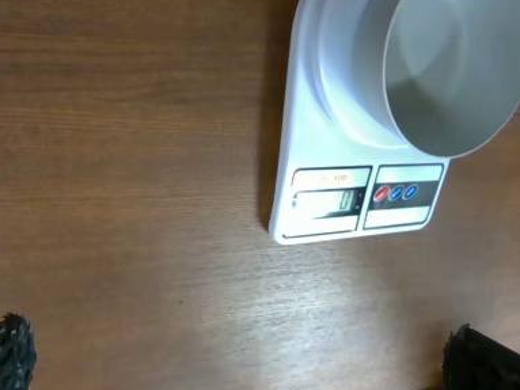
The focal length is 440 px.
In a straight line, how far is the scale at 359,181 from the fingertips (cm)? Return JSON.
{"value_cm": 25.3}

